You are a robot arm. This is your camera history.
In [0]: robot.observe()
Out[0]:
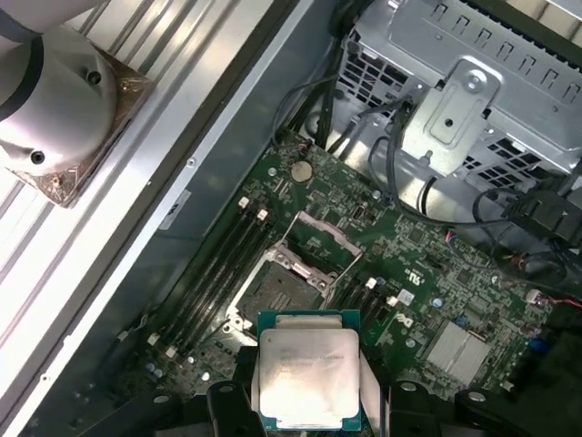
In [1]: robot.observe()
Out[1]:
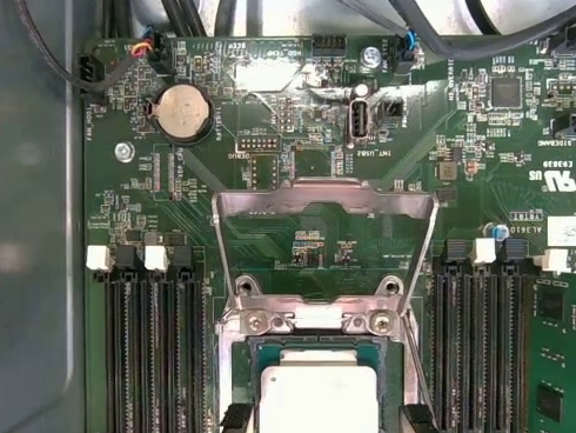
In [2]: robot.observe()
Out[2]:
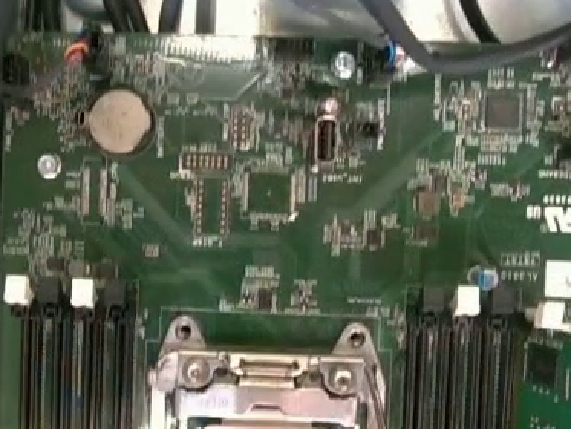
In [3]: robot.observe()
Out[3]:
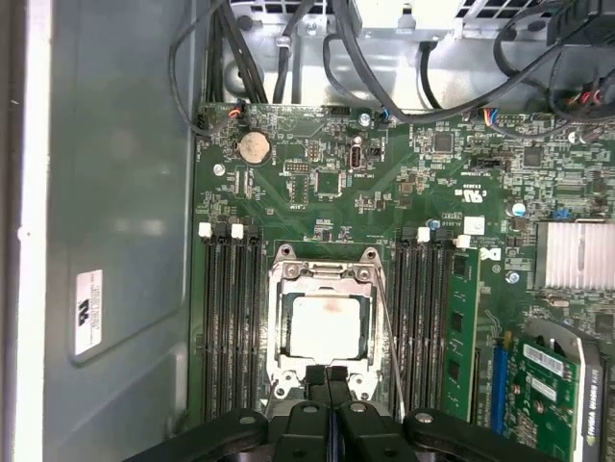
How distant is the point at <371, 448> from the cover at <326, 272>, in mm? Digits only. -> 157
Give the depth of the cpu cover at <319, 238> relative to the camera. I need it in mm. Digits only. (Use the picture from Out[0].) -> 339
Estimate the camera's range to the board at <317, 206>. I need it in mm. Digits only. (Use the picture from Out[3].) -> 251
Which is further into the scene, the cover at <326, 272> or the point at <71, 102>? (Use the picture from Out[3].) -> cover at <326, 272>
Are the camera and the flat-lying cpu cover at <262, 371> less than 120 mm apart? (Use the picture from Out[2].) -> no
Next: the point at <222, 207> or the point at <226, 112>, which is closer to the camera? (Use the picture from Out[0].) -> point at <226, 112>
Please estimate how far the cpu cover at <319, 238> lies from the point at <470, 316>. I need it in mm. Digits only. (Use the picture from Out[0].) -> 157
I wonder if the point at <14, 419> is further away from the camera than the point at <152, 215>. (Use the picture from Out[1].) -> no
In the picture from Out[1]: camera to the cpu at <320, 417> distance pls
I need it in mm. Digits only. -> 167
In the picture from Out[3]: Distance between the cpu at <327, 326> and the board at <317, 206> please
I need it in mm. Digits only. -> 78
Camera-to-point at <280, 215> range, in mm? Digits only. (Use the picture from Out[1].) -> 179
